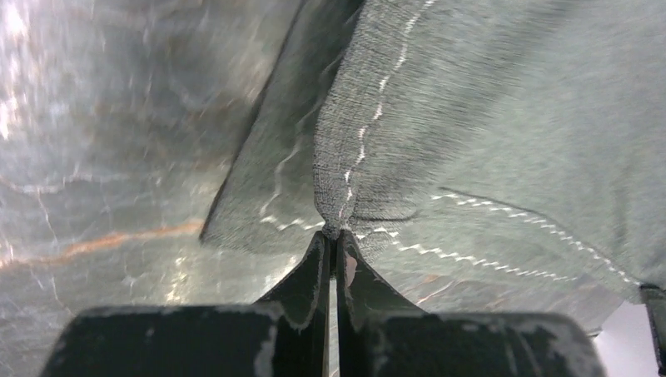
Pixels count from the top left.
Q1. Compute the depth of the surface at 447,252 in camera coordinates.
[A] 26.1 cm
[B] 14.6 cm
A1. [A]

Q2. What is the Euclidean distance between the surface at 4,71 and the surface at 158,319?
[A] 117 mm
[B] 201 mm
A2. [A]

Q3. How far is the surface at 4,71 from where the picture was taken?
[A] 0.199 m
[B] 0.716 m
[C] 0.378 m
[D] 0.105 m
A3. [D]

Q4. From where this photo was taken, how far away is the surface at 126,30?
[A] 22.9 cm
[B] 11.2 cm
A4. [B]

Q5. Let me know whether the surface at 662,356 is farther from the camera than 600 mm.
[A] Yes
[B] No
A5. [B]

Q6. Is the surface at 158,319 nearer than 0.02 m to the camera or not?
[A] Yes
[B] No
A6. [B]

